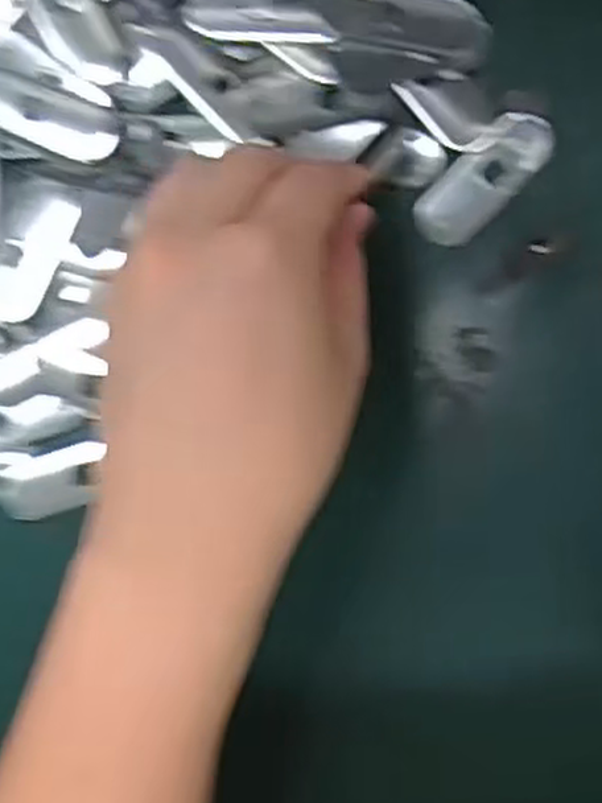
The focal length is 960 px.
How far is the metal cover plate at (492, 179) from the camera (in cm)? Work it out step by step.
Edges: (546, 119), (426, 239)
Physical size ≈ 5.4 cm
Size in pixels = √((546 - 426)² + (239 - 119)²) = 170 px
Distance from the camera = focal length · physical size / size in pixels = 960 · 5.4 / 170 = 30.5 cm
